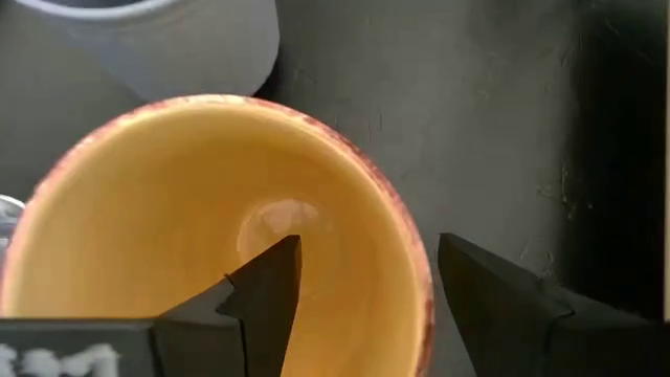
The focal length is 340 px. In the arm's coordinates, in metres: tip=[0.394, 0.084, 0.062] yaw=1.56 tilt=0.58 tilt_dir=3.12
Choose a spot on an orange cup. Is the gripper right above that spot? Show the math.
Orange cup: pixel (233, 199)
Going straight down, the gripper lands at: (369, 246)
Offset right in the image ≈ -0.051 m
Offset up in the image ≈ 0.019 m
Image right, in the arm's axes = (cos(yaw), sin(yaw)) = (cos(1.56), sin(1.56)) = (0.011, 1.000)
Image up, in the arm's axes = (-sin(yaw), cos(yaw)) = (-1.000, 0.011)
Move = offset right × image right + offset up × image up = -0.051 × (0.011, 1.000) + 0.019 × (-1.000, 0.011) = (-0.020, -0.051) m
Target = tip + move = (0.394, 0.084) + (-0.020, -0.051) = (0.374, 0.033) m
Length of the move = √((-0.020)² + (-0.051)²) = 0.055 m
Lined up (within 0.02 m)? 0.055 ≥ 0.02, so no
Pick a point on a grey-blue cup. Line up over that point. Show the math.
Grey-blue cup: pixel (182, 47)
Going straight down, the gripper lands at: (369, 246)
Offset right in the image ≈ -0.066 m
Offset up in the image ≈ 0.069 m
Image right, in the arm's axes = (cos(yaw), sin(yaw)) = (cos(1.56), sin(1.56)) = (0.011, 1.000)
Image up, in the arm's axes = (-sin(yaw), cos(yaw)) = (-1.000, 0.011)
Move = offset right × image right + offset up × image up = -0.066 × (0.011, 1.000) + 0.069 × (-1.000, 0.011) = (-0.070, -0.065) m
Target = tip + move = (0.394, 0.084) + (-0.070, -0.065) = (0.324, 0.019) m
Length of the move = √((-0.070)² + (-0.065)²) = 0.096 m
Already lined up (within 0.02 m)? 0.096 ≥ 0.02, so no
